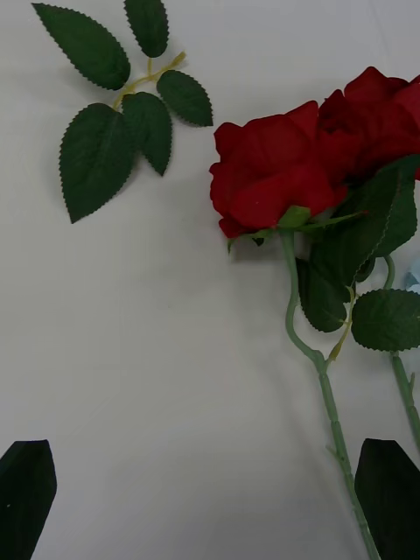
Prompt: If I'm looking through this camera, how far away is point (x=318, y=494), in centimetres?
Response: Roughly 21.6 cm from the viewpoint.

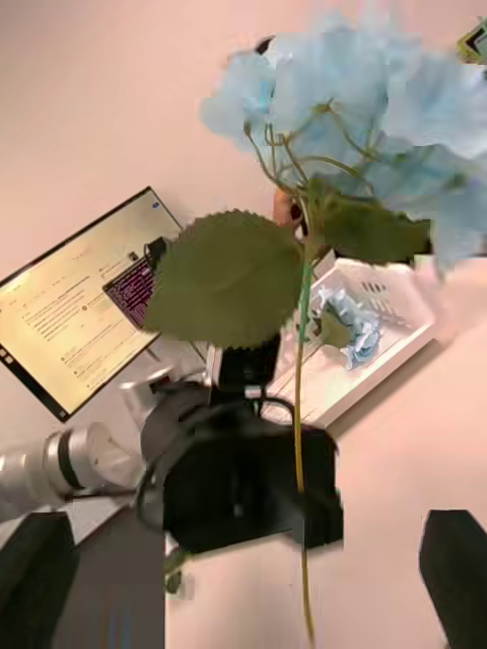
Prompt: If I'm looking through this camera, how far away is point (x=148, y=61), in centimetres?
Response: Roughly 204.6 cm from the viewpoint.

